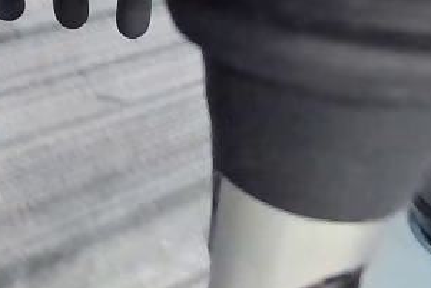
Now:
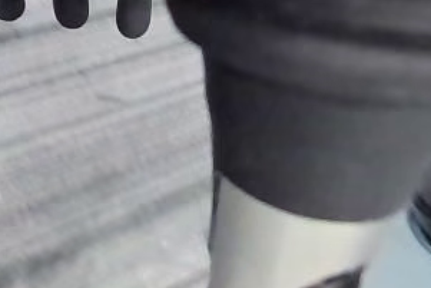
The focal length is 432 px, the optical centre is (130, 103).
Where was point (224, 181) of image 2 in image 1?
on the gripper
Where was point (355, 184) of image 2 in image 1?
on the gripper
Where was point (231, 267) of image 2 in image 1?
on the gripper
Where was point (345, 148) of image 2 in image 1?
on the gripper
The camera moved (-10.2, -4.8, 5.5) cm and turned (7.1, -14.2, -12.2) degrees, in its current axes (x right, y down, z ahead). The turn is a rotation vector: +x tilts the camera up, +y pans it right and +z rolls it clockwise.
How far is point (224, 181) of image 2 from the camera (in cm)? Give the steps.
In image 1: it moves with the camera, so can't triangulate
Depth by eye ≈ 7.3 cm
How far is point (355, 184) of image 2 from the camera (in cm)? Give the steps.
In image 1: it moves with the camera, so can't triangulate
Depth by eye ≈ 6.2 cm
